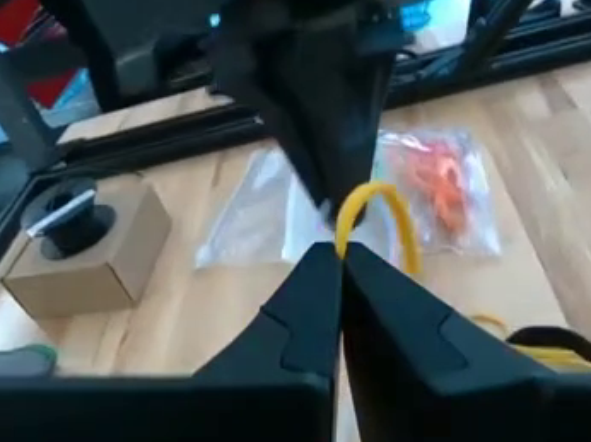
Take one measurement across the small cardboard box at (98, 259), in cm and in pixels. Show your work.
Actual size: about 14.5 cm
Edges: (31, 315), (163, 205)
Size in pixels = sqrt((163 - 31)^2 + (315 - 205)^2) = 172 px
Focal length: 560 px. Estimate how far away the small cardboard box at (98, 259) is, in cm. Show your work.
Depth = focal length * actual size / size in pixels = 560 * 14.5 / 172 = 47.2 cm
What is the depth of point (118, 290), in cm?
44.2
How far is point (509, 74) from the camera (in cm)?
55.3
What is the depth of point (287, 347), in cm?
6.4
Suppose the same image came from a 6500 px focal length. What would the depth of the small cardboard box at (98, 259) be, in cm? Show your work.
Depth = focal length * actual size / size in pixels = 6500 * 14.5 / 172 = 548.0 cm
